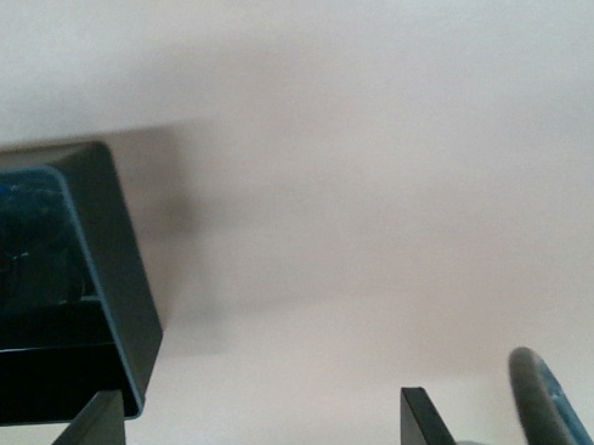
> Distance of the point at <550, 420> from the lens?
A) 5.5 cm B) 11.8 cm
B
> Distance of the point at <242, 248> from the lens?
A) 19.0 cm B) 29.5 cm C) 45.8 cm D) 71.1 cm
C
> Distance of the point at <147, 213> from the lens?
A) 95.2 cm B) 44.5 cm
B
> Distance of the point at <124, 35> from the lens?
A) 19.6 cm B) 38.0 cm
B
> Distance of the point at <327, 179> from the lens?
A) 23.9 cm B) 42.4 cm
B
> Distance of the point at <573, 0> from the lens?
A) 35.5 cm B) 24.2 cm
A
